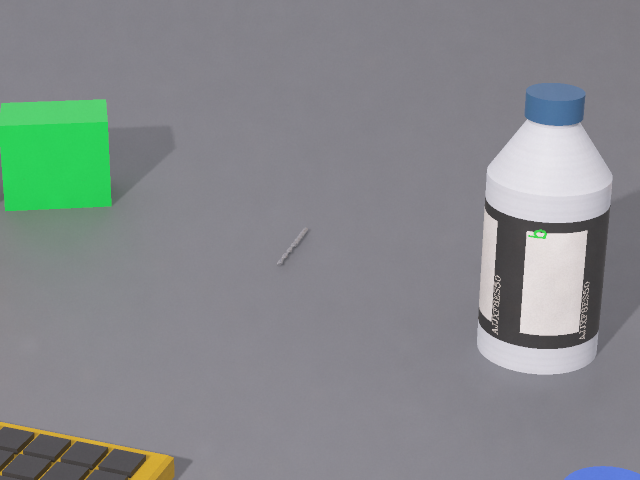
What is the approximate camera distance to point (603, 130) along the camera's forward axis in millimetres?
1170

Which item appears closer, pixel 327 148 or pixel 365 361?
pixel 365 361

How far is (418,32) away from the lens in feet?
4.628

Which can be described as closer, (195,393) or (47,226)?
(195,393)

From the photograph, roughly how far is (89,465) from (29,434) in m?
0.040

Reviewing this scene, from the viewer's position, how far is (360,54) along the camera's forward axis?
1345 millimetres

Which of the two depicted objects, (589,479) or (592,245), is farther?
(592,245)

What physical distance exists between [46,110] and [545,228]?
1.258 ft

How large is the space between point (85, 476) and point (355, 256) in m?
0.304

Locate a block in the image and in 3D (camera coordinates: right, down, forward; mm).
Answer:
(55,155), at (-171, -54, 1001)

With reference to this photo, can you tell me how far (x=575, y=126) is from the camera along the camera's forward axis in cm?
78.5

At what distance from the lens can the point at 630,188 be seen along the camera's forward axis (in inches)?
41.76

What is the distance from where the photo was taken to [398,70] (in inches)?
51.31

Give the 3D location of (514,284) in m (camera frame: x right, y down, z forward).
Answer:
(0.100, 0.023, 0.799)

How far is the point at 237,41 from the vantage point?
1.377 metres

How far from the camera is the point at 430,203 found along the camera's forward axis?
40.61 inches

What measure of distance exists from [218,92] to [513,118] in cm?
23.7

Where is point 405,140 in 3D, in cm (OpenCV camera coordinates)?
(6.3, -7.3, 114.4)
